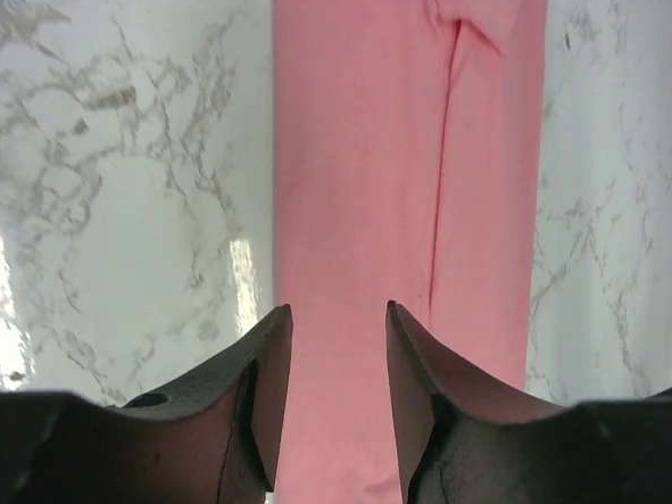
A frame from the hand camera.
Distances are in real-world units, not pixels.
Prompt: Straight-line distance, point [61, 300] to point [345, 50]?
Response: 21.9 cm

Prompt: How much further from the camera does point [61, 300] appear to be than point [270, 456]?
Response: 12.1 cm

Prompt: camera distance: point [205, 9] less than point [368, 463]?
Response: Yes

